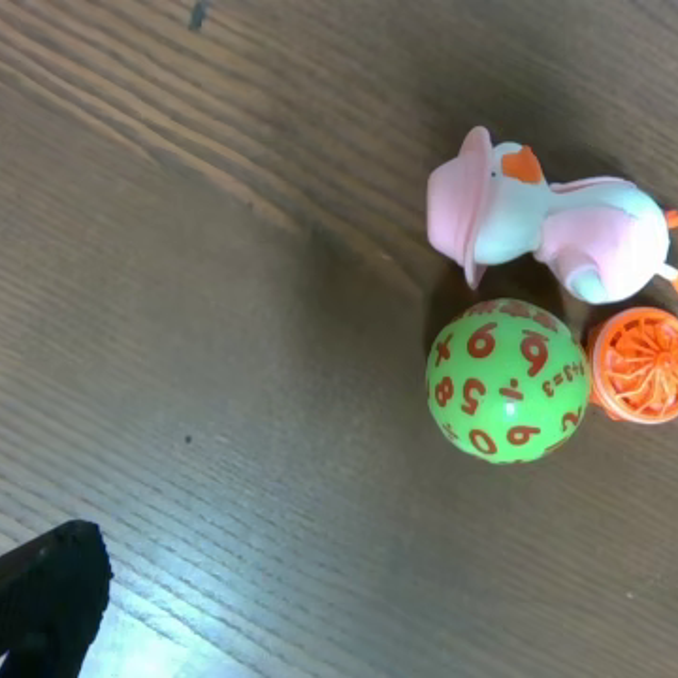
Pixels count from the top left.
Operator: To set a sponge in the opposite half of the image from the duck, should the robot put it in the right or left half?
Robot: left
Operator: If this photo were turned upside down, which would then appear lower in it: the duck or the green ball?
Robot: the duck
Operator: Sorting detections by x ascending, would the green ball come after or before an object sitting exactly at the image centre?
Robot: after
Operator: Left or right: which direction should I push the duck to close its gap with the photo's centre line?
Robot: left
